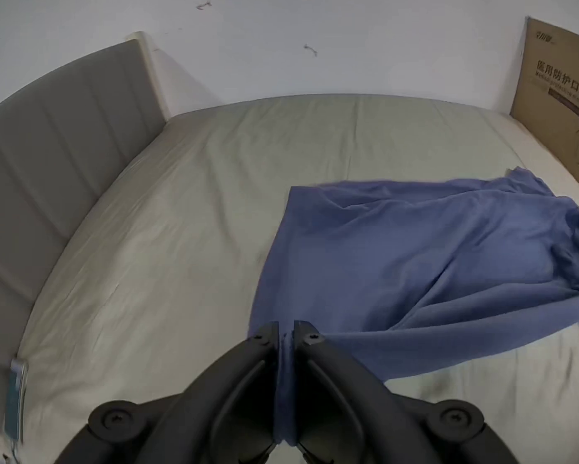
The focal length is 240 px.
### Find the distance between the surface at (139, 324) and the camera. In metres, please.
It's 0.254 m away.

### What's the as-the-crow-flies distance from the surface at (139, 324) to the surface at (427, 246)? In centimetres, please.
Roughly 38.2 cm in a straight line.

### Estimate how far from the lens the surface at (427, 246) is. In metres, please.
Estimated at 0.265 m.

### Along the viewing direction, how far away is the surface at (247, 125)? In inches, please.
The surface at (247, 125) sits about 23.9 in away.

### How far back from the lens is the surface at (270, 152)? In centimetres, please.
Depth: 48.8 cm.

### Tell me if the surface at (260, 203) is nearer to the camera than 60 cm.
yes

